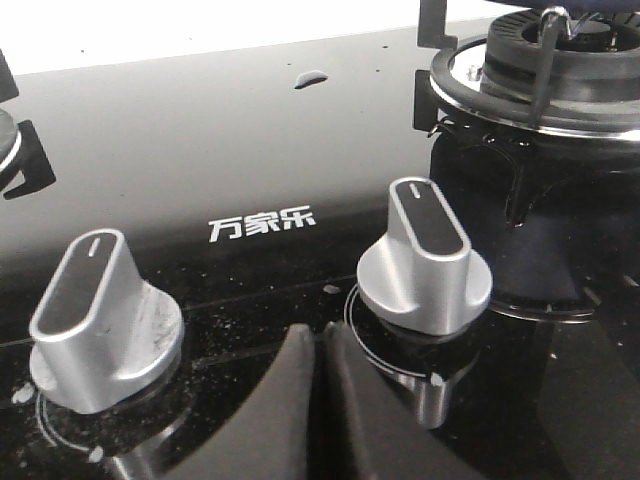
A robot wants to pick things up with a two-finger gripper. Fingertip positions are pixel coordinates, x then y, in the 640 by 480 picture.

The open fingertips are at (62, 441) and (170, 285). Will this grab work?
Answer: Yes

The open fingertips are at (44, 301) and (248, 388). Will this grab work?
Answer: Yes

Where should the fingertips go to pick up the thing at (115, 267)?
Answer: [[0, 415], [216, 305]]

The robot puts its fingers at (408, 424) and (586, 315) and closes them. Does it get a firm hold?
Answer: No

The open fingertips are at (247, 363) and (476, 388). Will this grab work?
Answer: No

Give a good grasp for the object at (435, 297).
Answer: [[326, 284], [526, 300]]

